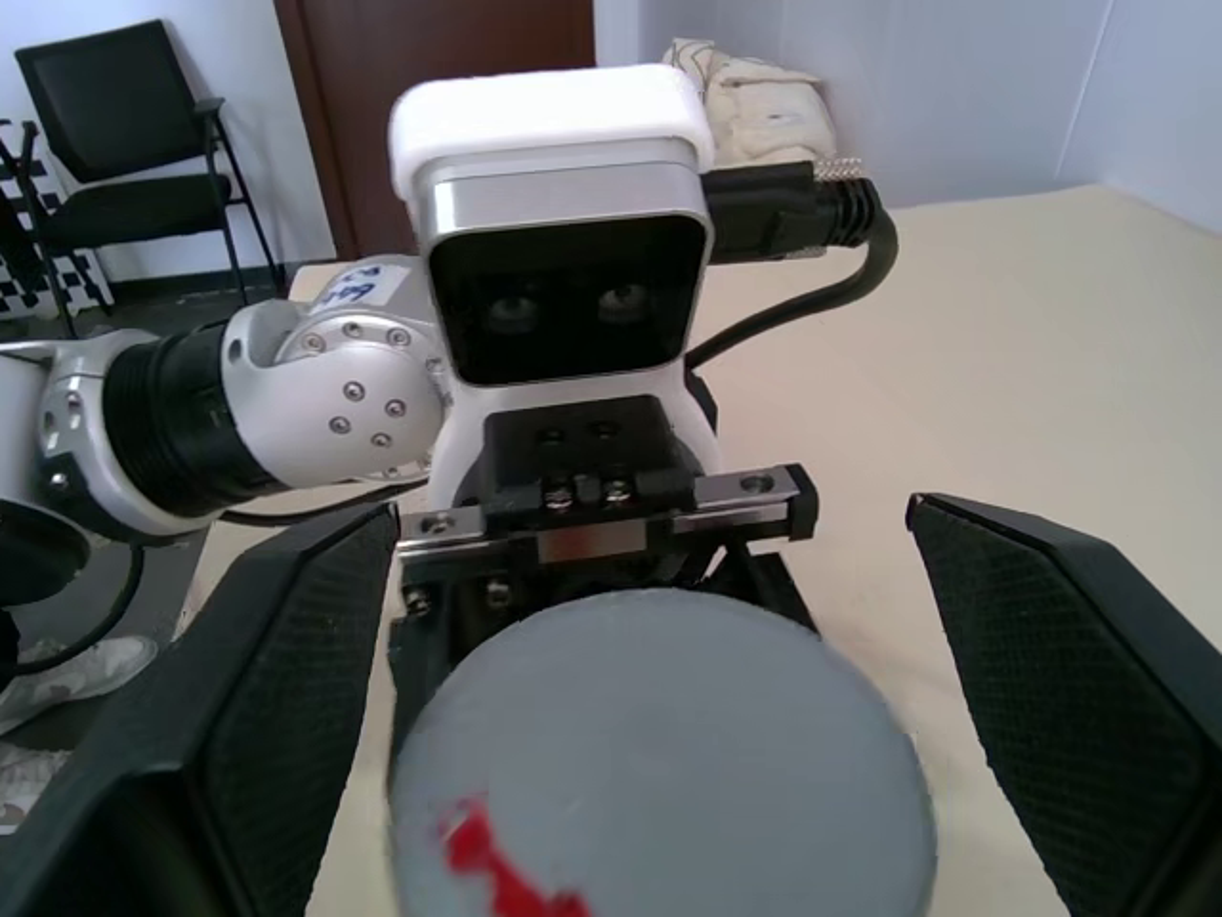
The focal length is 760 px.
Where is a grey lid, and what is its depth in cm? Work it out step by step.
Location: (673, 755)
Endpoints: (403, 753), (913, 753)
Size in the image = 913 − 403 = 510 px
Real size ≈ 5.0 cm
Distance = focal length × real size ÷ size in the image = 760 × 5.0 ÷ 510 = 7.5 cm
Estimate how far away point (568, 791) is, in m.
0.069
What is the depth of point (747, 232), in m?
0.138
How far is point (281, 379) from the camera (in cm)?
20.4
